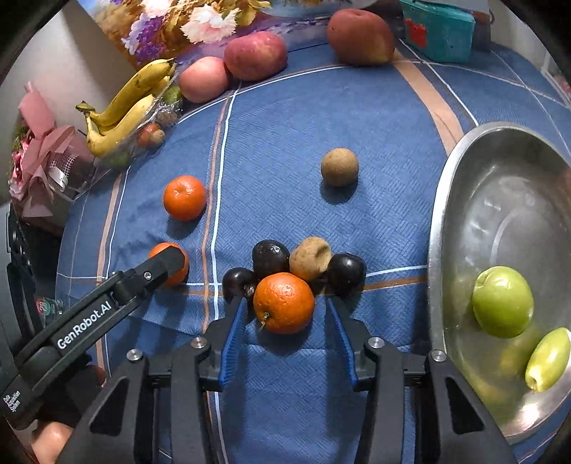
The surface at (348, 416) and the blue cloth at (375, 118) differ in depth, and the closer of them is the surface at (348, 416).
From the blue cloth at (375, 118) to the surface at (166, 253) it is 8 inches.
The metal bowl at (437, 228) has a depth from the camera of 4 inches.
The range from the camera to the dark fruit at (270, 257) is 5 inches.
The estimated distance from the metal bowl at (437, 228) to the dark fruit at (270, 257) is 4 inches.
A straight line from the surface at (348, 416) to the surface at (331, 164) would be 6 inches long.
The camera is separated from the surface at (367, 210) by 5 inches.
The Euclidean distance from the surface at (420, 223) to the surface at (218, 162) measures 7 inches.
